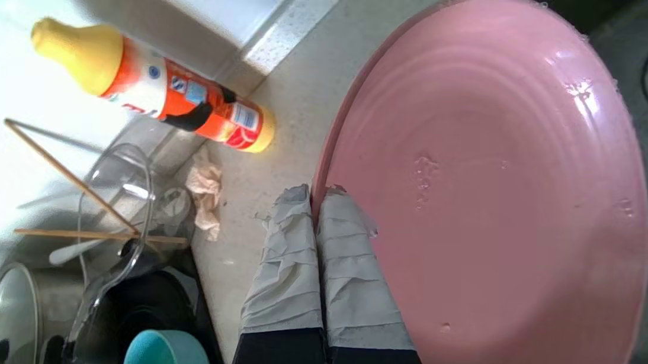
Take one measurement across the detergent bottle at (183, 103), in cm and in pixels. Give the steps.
Physical size ≈ 24.3 cm
Opposite edges: (33, 25), (266, 147)
Apparent size = √((266 − 33)² + (147 − 25)²) = 263 px
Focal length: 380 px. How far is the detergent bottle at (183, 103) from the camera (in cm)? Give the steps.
Depth = focal length × physical size ÷ apparent size = 380 × 24.3 ÷ 263 = 35.1 cm
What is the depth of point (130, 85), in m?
0.319
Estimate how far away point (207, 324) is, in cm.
46.4
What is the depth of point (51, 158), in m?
0.469
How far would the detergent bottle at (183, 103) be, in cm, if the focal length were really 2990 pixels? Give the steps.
Depth = focal length × physical size ÷ apparent size = 2990 × 24.3 ÷ 263 = 276.3 cm
